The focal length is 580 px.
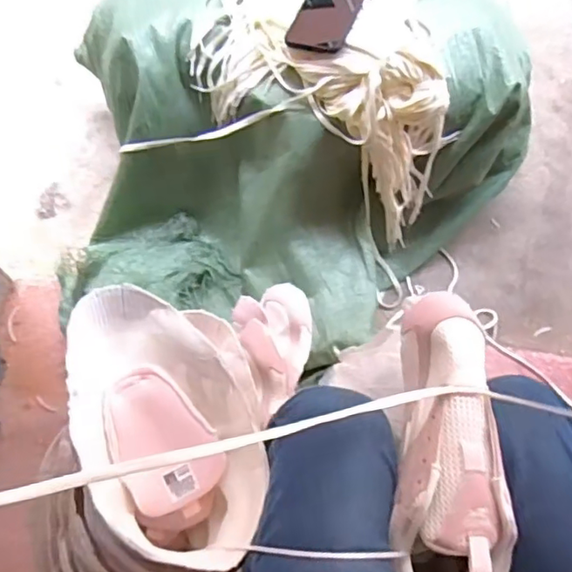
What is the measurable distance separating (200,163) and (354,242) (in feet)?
0.90

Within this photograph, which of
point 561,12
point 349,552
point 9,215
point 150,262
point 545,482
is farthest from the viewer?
point 561,12

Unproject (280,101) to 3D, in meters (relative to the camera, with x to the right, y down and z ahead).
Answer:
(-0.008, -0.258, 0.804)

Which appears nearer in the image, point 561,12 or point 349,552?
point 349,552

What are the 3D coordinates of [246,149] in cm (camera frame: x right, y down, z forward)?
(-6.2, -21.4, 90.6)

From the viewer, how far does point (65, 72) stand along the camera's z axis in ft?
4.10

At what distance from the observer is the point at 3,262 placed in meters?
1.01

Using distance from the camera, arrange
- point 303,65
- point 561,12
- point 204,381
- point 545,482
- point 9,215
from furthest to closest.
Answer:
point 561,12 > point 9,215 > point 303,65 > point 204,381 > point 545,482

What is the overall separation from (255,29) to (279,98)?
0.358ft

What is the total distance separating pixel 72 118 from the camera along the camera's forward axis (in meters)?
1.19

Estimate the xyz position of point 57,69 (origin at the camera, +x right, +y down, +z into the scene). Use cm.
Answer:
(-49.9, -47.2, 125.6)

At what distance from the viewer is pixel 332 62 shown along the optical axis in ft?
2.49

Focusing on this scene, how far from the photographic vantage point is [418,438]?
1.462ft

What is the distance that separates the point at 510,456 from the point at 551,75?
1.06 metres

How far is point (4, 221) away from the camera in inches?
41.57

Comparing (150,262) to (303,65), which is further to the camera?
(150,262)

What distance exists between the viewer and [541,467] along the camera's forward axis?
44.3cm

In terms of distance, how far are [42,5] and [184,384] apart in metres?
1.28

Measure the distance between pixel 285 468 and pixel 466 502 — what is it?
5.27 inches

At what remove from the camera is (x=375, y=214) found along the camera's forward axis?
95.3 centimetres

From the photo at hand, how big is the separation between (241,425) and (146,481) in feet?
0.30

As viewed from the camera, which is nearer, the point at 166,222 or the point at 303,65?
the point at 303,65

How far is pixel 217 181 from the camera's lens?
0.94 metres
